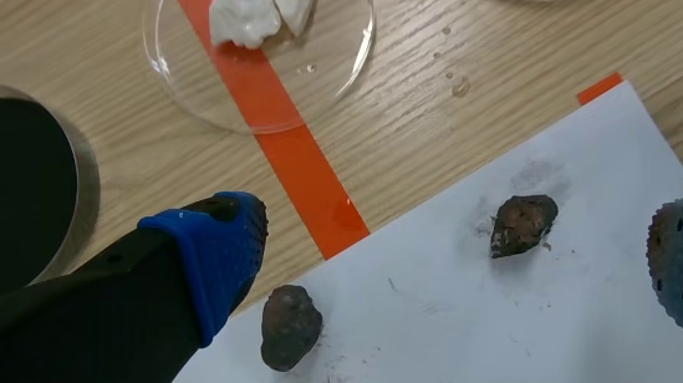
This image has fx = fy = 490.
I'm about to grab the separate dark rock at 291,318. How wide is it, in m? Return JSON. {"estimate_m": 0.022}
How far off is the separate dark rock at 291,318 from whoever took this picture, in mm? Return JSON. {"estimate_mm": 167}
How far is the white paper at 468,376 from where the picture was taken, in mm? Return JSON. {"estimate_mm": 179}
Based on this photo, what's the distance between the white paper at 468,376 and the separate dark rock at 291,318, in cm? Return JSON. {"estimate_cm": 6.7}
